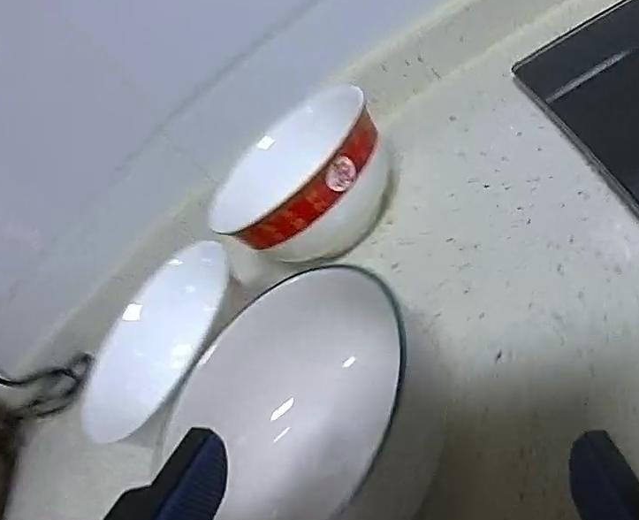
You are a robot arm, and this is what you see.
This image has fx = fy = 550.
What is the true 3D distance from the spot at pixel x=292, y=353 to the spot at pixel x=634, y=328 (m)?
The distance is about 0.127m.
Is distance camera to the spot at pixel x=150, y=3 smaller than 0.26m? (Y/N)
N
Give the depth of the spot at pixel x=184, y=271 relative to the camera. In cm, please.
Its depth is about 28.7cm.
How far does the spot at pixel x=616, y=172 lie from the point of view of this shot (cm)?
Close to 19.0cm.
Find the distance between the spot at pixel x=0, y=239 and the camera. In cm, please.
Its depth is about 44.4cm.
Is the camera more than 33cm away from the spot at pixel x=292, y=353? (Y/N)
N
